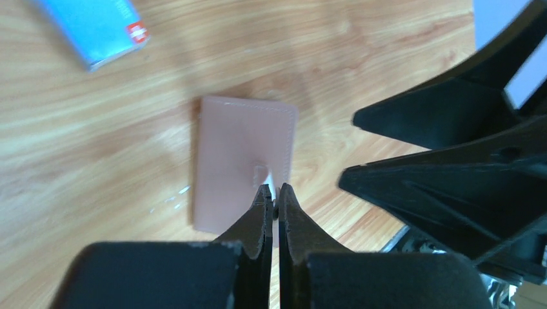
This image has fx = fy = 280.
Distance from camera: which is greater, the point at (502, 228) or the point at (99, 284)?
The point at (502, 228)
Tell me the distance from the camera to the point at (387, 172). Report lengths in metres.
Approximately 0.141 m
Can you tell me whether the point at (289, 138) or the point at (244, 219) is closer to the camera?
The point at (244, 219)
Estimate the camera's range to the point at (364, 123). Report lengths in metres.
Approximately 0.207 m
